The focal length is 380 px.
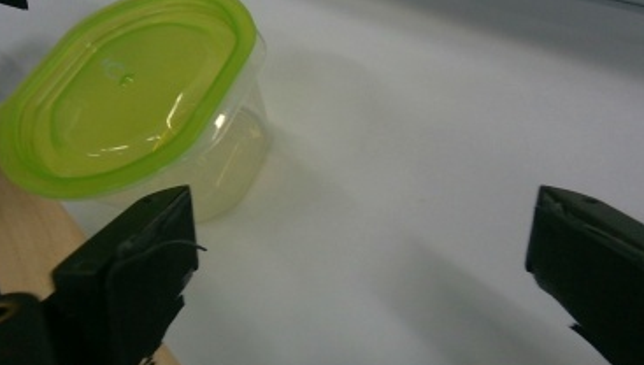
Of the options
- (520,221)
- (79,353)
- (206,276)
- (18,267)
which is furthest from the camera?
(18,267)

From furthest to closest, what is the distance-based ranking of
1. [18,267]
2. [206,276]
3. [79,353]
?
[18,267]
[206,276]
[79,353]

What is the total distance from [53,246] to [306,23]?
0.622ft

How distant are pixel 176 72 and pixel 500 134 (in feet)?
0.449

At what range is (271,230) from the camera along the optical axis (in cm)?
17.0

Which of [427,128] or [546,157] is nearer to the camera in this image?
[546,157]

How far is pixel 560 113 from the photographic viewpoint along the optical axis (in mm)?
161

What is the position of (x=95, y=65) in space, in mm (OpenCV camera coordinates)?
(-97, -50, 163)

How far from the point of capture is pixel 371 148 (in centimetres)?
17.7

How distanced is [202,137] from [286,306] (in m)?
0.074

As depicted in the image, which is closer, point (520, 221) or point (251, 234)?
point (520, 221)

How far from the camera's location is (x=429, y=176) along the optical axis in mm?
163

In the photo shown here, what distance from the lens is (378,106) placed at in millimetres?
187

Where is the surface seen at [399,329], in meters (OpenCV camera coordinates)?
(0.028, 0.053, 0.138)

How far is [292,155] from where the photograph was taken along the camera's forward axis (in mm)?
187

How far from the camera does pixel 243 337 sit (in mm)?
151

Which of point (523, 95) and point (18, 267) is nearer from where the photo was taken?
point (523, 95)

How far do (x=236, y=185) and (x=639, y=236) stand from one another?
15.6 cm

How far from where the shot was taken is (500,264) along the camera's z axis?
5.47 inches

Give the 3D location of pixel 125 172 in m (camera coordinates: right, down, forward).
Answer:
(-0.063, -0.003, 0.123)

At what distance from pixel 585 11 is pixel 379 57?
10.0 cm

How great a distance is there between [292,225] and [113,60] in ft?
0.342

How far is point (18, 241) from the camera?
21.1 cm
